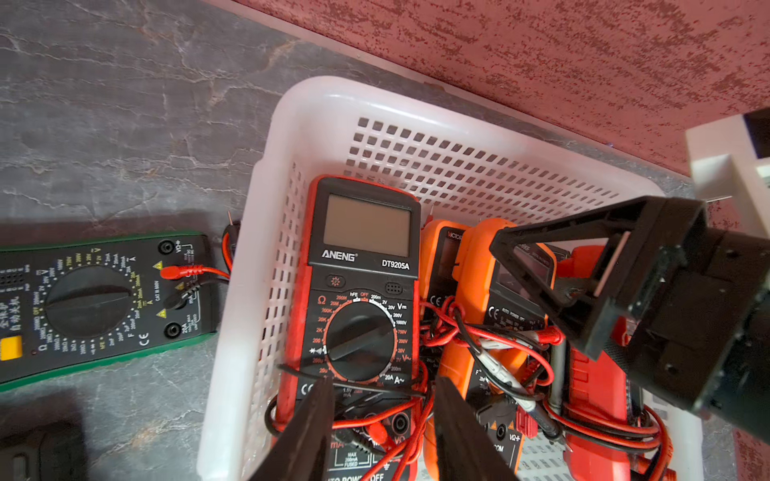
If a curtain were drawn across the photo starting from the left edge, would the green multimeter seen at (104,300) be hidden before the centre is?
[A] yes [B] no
A
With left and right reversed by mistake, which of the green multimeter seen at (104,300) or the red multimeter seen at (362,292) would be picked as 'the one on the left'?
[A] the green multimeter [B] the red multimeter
B
